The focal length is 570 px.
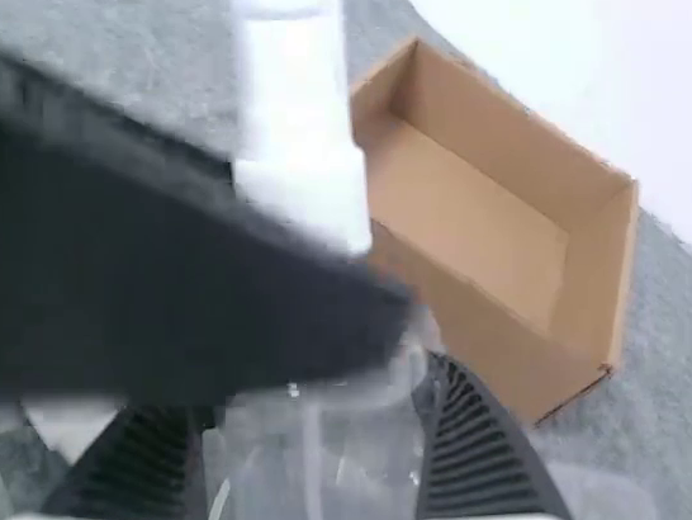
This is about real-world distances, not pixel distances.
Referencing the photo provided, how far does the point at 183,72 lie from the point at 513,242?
0.211 metres

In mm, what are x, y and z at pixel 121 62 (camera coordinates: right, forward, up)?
(-118, 297, 103)

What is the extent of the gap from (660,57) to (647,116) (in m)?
0.040

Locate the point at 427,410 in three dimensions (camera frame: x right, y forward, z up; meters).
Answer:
(0.015, 0.109, -0.028)

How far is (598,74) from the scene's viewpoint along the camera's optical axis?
1.363 feet

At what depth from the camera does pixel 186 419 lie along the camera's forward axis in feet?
0.335

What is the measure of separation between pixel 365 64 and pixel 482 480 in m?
0.351

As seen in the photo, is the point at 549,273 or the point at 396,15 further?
the point at 396,15

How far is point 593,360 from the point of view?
227mm

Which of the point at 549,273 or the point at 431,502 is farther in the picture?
the point at 549,273

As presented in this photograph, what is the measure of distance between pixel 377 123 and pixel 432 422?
268mm

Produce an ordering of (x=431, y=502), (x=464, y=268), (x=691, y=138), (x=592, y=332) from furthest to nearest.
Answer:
(x=691, y=138)
(x=464, y=268)
(x=592, y=332)
(x=431, y=502)

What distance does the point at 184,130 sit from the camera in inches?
11.22

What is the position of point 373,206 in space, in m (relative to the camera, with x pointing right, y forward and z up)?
(0.015, 0.305, 0.029)

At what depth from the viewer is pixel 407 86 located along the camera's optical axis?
34.8 centimetres

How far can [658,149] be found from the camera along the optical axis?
0.409 m

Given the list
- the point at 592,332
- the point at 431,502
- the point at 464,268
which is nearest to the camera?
the point at 431,502

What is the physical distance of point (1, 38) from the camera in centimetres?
27.3

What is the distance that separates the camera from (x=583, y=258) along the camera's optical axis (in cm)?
31.7

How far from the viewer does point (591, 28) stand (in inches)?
16.02

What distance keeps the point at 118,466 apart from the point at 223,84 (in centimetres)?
26.9

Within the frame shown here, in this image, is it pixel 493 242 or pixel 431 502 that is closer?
pixel 431 502

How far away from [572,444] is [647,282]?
0.153 m
